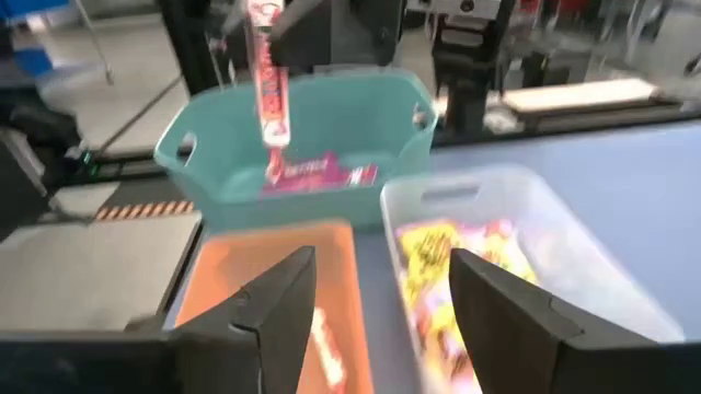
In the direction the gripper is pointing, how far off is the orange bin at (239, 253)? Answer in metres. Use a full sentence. The fingertips would draw even with the orange bin at (239, 253) after a forward move of 0.176m.
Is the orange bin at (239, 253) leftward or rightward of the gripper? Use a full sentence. To center on the orange bin at (239, 253), the arm must translate left.
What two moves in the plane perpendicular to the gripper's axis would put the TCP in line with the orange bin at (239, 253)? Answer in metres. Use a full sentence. The sideways and vertical offset from the gripper's axis to the orange bin at (239, 253) is 0.110m to the left and 0.097m down.
